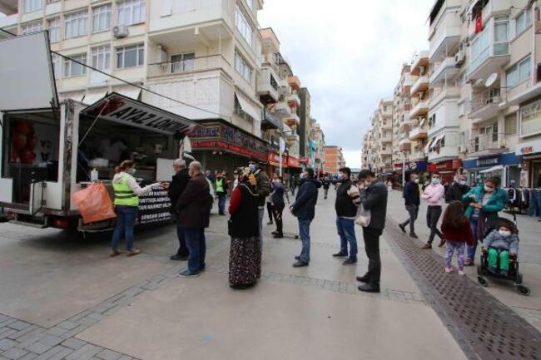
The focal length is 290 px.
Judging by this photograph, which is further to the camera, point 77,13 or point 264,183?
point 77,13

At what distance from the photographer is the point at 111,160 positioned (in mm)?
8398

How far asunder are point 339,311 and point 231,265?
1.55 meters

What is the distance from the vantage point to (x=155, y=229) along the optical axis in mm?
7969

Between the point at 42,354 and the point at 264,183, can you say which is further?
the point at 264,183

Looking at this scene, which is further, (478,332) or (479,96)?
(479,96)

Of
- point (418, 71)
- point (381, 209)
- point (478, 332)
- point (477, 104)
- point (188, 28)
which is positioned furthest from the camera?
point (418, 71)

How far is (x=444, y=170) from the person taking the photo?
29.5 meters

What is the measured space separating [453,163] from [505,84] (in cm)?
948

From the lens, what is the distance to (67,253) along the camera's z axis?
5527 millimetres

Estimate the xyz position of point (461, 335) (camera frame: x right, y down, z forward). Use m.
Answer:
(2.03, 1.65, 3.06)

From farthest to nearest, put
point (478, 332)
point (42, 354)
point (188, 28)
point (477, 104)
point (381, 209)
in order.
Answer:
1. point (477, 104)
2. point (188, 28)
3. point (381, 209)
4. point (478, 332)
5. point (42, 354)

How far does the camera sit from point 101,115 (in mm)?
6180

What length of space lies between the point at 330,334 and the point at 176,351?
4.90 feet

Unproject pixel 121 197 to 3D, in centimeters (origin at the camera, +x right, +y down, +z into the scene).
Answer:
(-274, 32, 531)

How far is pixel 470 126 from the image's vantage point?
82.5ft

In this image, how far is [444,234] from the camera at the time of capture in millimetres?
5094

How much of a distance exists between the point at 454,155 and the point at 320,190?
15.5 meters

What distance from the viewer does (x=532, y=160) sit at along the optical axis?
54.1 feet

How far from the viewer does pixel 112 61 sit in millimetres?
21297

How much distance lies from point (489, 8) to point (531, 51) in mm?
5602

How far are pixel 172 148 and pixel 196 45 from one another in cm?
1440

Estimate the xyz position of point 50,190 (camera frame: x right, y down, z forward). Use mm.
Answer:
(-4182, 206, 5477)
